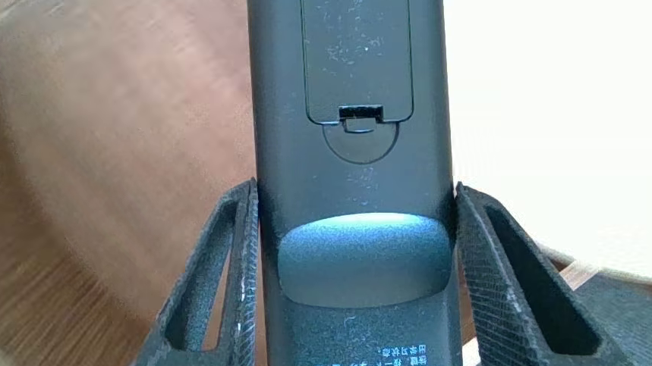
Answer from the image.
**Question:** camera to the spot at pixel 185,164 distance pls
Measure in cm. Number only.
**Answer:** 26.4

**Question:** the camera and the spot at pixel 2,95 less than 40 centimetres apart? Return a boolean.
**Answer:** true

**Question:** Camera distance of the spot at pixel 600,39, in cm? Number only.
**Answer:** 20.2

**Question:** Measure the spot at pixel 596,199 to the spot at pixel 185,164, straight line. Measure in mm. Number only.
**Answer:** 199

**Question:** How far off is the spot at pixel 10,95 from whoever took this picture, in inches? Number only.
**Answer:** 9.5

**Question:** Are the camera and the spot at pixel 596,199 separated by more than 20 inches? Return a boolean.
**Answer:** false

